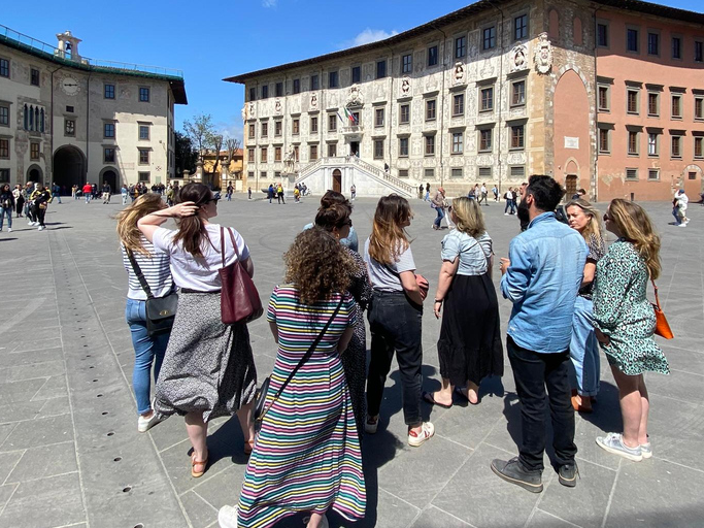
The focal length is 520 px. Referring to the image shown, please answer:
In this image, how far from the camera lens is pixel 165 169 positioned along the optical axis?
177ft

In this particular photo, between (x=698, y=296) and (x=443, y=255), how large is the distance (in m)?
6.47

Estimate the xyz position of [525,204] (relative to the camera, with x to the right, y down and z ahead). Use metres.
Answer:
(1.06, -0.36, 3.15)

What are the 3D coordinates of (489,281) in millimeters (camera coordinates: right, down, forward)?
(1098, 136, 4134)

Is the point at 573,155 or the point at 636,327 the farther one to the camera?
the point at 573,155

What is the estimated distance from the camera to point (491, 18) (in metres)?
35.8

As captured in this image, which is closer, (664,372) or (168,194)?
(664,372)

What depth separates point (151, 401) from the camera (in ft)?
14.0

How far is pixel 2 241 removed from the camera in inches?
636

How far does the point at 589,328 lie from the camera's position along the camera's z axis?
13.1 feet

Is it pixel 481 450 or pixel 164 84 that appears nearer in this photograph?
pixel 481 450

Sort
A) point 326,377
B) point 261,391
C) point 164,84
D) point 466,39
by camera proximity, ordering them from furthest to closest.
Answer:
point 164,84 → point 466,39 → point 261,391 → point 326,377

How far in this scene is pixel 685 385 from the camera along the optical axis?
15.1 feet

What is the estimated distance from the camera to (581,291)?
4.00 metres

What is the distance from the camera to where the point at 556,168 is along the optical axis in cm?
3375

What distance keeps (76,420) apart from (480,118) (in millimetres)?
36848

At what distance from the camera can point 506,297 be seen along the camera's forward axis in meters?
3.21

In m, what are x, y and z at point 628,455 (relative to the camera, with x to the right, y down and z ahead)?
(1.83, 1.26, 3.39)

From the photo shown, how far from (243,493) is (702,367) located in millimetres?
4733

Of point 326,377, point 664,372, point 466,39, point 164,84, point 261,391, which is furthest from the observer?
point 164,84

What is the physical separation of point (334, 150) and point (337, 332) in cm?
4652

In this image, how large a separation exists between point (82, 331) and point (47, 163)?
47.3 m

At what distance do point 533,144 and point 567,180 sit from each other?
3.49 metres
